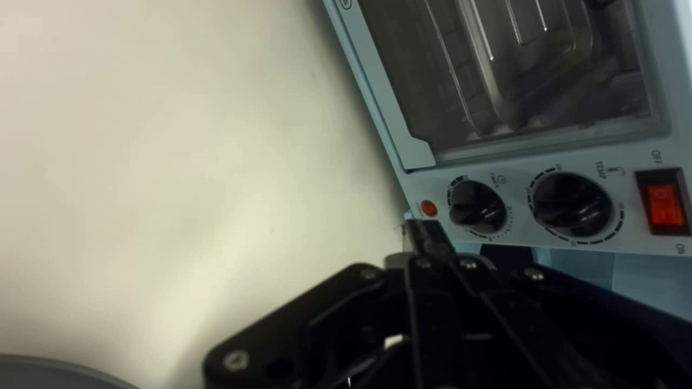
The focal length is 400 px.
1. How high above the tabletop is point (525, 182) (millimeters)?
123
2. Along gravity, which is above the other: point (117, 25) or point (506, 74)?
point (506, 74)
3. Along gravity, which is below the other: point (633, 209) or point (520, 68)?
point (520, 68)
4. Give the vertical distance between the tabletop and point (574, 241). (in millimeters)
141
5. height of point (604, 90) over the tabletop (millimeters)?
165
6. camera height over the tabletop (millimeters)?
244
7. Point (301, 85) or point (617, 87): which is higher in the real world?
point (617, 87)
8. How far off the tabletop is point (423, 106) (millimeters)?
65
